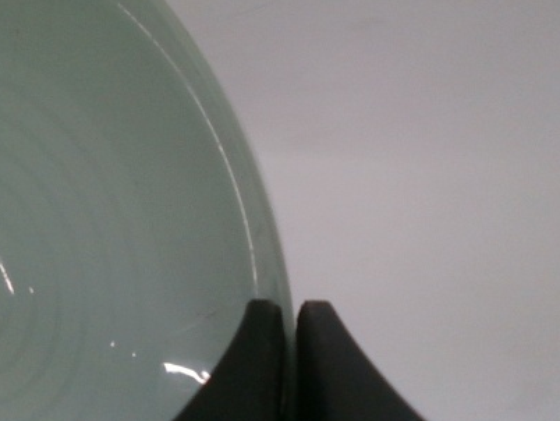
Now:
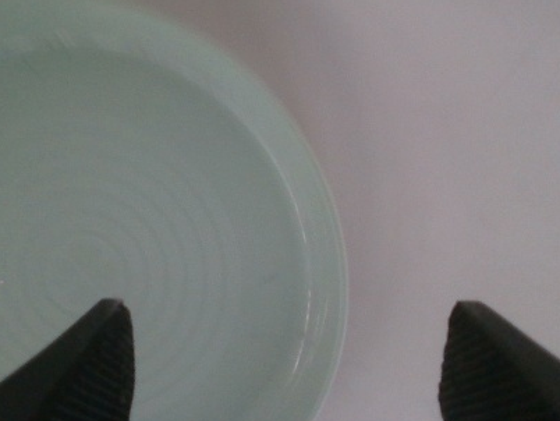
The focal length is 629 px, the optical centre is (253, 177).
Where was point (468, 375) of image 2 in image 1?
on the gripper
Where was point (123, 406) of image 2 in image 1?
on the gripper
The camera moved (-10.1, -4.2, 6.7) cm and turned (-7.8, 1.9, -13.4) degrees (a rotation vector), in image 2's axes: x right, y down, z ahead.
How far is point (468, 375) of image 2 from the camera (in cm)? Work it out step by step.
In image 1: it moves with the camera, so can't triangulate
Estimated depth: about 10.4 cm
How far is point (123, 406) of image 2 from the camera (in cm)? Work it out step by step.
In image 1: it moves with the camera, so can't triangulate
Estimated depth: about 11.7 cm
